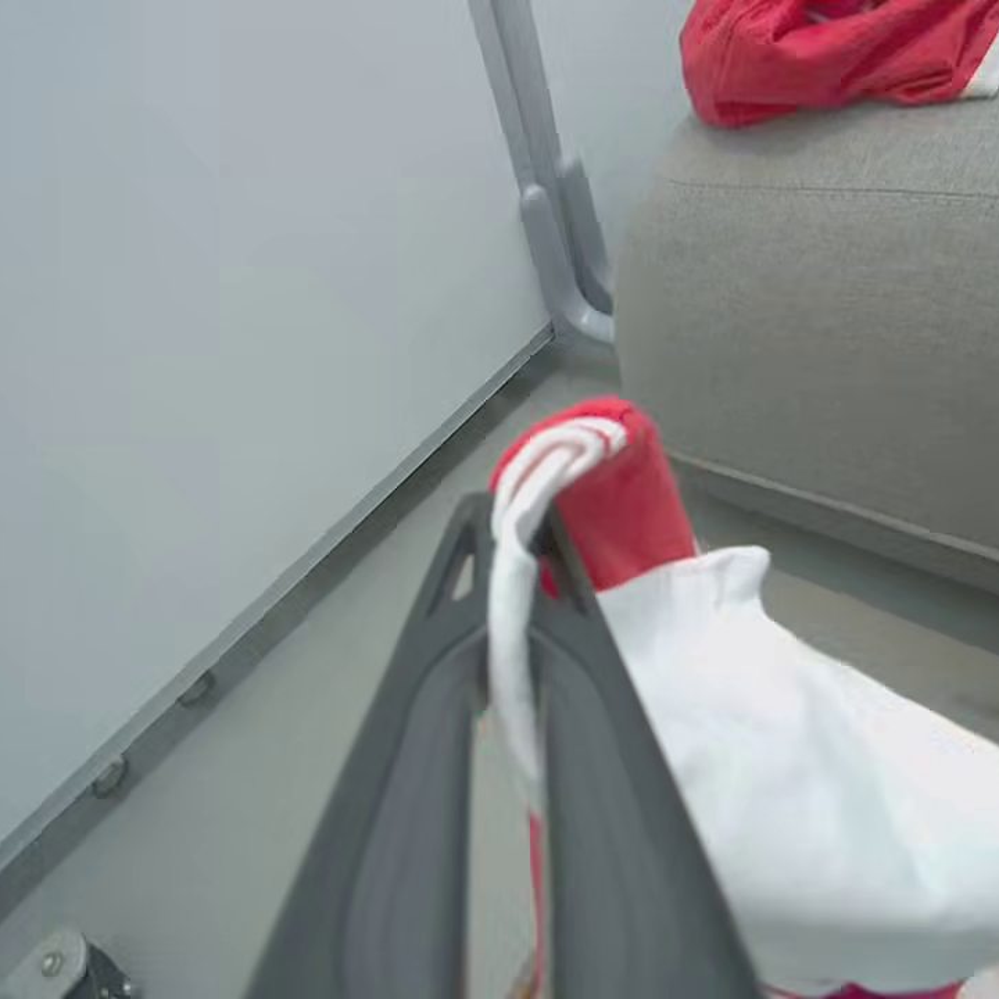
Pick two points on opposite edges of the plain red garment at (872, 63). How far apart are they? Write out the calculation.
Physical size ~ 16.0 cm
Opposite edges: (683, 63), (980, 63)
Size in the image = 980 - 683 = 297 px
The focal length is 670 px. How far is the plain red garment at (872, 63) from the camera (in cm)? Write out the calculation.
Distance = focal length * physical size / size in the image = 670 * 16.0 / 297 = 36.1 cm
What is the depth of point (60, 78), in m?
0.401
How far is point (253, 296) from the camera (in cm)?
53.4
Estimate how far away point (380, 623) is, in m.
0.664
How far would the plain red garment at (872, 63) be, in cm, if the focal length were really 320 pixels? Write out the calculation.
Distance = focal length * physical size / size in the image = 320 * 16.0 / 297 = 17.2 cm
